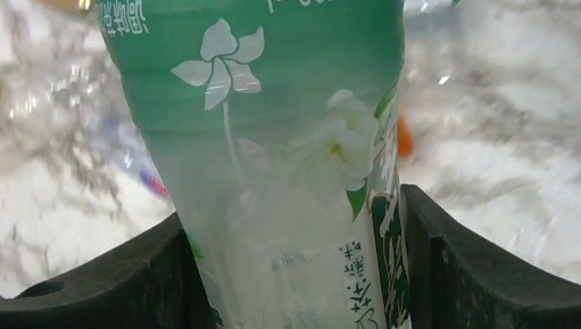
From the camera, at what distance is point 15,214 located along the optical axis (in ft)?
1.90

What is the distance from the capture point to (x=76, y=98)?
57.6 cm

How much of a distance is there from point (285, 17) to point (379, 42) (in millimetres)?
18

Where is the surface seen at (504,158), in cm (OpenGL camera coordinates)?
(18.3, 0.5, -40.7)

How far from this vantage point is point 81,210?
54.9 cm

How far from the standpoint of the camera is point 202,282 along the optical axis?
108 mm

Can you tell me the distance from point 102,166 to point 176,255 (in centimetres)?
48.4

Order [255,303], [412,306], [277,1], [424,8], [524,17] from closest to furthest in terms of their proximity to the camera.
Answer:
1. [277,1]
2. [255,303]
3. [412,306]
4. [424,8]
5. [524,17]

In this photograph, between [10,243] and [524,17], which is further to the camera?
[10,243]

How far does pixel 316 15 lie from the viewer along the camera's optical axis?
0.08 meters

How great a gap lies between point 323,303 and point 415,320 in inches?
1.35

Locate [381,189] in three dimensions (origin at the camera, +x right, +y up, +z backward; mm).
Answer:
(18, -5, -94)

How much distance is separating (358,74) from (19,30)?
65.9cm

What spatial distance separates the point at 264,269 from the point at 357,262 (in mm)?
17

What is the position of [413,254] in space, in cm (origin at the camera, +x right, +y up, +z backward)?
(3.1, -2.3, -12.3)

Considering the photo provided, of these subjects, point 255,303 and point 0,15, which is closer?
point 255,303

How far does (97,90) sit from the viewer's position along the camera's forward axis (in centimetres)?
56.8

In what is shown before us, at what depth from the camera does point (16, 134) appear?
0.60m

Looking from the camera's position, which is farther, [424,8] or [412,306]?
[424,8]

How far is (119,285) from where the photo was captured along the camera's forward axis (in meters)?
0.08

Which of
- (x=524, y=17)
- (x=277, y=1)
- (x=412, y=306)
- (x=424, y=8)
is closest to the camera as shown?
(x=277, y=1)

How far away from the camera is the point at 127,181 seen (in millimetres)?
534

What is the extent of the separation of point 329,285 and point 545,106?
380 mm
